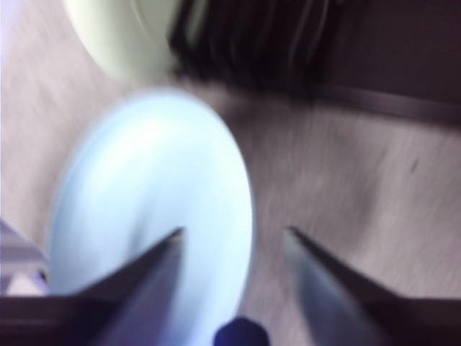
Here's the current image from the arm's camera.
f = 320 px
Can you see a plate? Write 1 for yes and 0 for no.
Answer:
1
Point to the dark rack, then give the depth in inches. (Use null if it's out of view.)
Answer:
[274, 50], 13 inches
